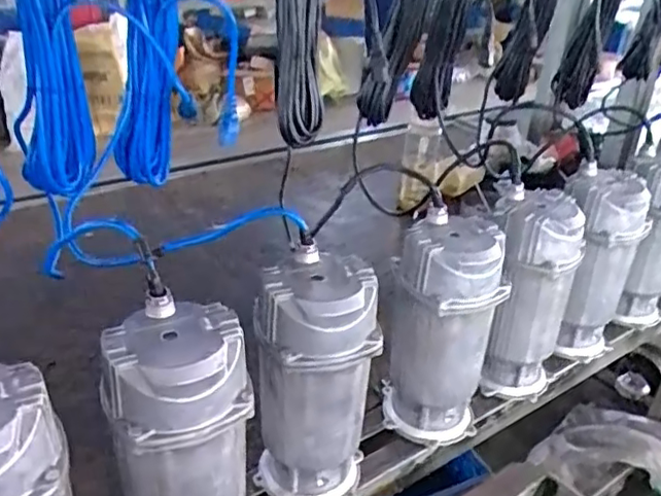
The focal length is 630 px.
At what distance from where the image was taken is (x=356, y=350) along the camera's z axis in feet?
2.137

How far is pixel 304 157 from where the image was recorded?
172.3cm

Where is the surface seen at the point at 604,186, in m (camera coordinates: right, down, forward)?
(0.407, -0.091, 0.933)

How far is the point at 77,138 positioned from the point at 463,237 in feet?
1.792

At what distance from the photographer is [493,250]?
0.757 meters

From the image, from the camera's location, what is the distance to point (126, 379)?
1.742ft

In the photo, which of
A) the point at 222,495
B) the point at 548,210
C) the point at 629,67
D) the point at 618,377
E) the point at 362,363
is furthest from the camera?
the point at 618,377

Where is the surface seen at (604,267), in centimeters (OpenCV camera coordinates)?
(41.4, 2.9, 94.9)

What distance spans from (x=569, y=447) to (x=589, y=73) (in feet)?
3.492

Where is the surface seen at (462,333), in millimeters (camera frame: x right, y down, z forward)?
(163, 106, 777)

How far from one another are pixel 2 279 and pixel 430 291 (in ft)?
2.617

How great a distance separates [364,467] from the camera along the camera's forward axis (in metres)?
0.816

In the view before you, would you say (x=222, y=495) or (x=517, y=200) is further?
(x=517, y=200)

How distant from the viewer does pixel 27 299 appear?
1.119 metres

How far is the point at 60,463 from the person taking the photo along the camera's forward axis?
0.508 meters

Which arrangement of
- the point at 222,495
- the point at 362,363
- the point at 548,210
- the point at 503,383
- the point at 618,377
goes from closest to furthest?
1. the point at 222,495
2. the point at 362,363
3. the point at 548,210
4. the point at 503,383
5. the point at 618,377

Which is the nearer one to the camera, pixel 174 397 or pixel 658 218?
pixel 174 397

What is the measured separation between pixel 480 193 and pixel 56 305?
3.364ft

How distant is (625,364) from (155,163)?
1.643 metres

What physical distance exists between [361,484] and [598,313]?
48.6 centimetres

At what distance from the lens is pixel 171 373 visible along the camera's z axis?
0.536m

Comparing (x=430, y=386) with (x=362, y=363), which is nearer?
(x=362, y=363)

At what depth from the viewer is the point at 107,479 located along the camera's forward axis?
0.770 metres
